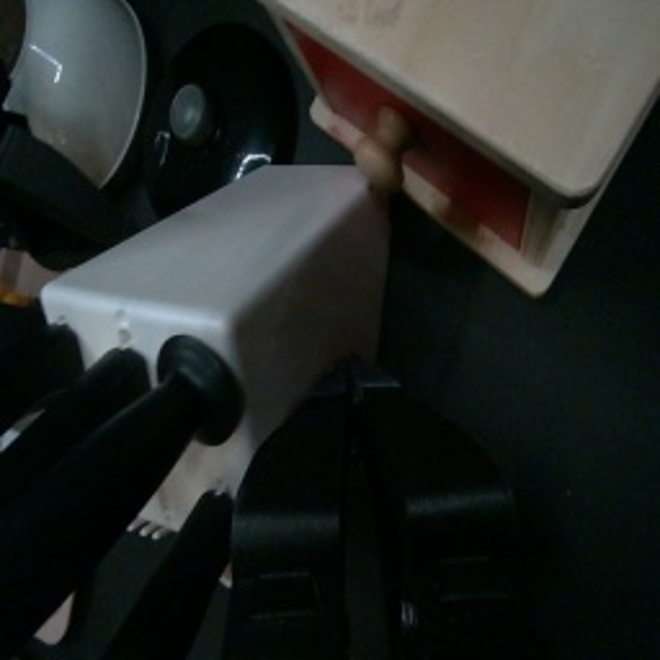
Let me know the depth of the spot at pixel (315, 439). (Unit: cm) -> 9.1 cm
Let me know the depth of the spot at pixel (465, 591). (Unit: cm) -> 6.9 cm
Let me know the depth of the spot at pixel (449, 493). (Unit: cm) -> 7.3 cm
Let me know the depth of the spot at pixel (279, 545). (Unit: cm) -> 7.1 cm
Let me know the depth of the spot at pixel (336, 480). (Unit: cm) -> 7.8 cm
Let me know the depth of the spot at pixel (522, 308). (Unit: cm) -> 18.7 cm
